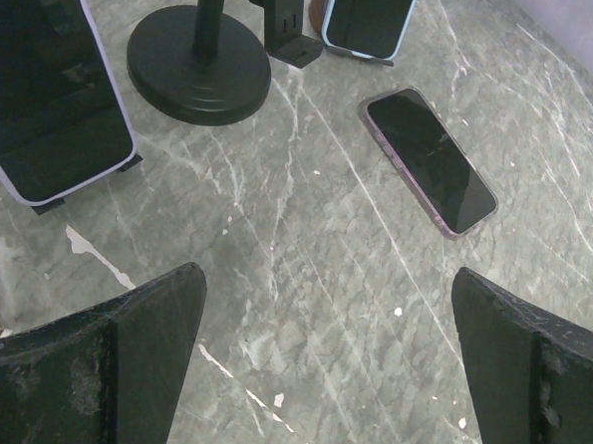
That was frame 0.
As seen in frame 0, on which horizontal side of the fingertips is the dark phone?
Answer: Left.
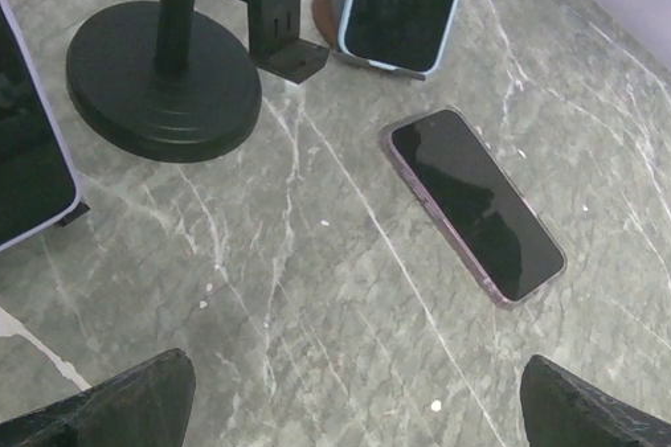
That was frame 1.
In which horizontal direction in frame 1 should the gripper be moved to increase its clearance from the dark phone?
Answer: Left.
